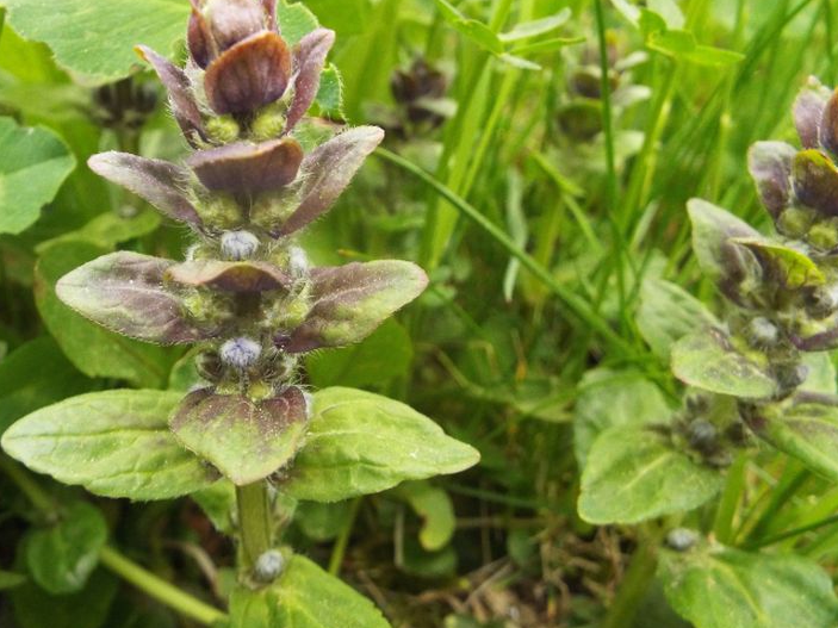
How far into the scene is the purple-tinged leaf near (x=129, y=298), counting from the camera?
[1] 17 cm [2] 5 cm [3] 2 cm [4] 9 cm
Answer: [1]
How far into the scene is the leaf pair near (x=221, y=434), counting from the camera?
[1] 17 cm [2] 8 cm [3] 5 cm [4] 11 cm
Answer: [1]
How far into the scene is point (x=223, y=25), counting from the camera?
[1] 10 cm [2] 16 cm
Answer: [2]
